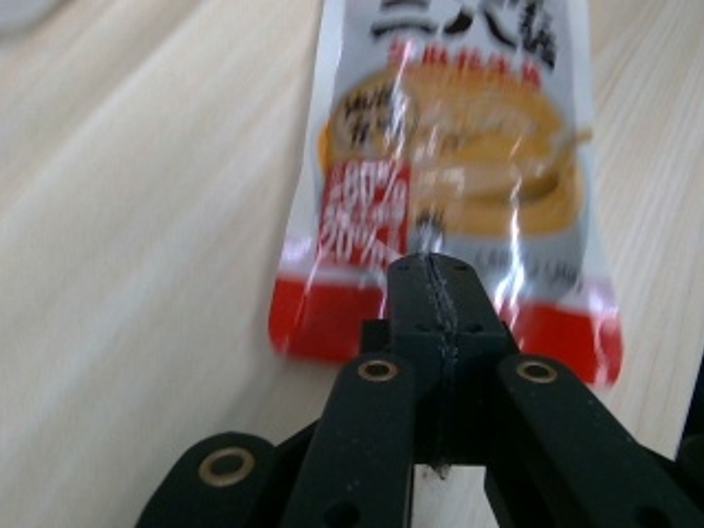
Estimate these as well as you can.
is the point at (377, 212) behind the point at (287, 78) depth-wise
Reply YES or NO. NO
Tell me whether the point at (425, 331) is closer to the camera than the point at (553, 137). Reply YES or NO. YES
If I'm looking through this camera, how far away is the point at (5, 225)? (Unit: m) Maybe 0.128 m.
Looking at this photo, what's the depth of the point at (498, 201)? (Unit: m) I'd say 0.124 m.
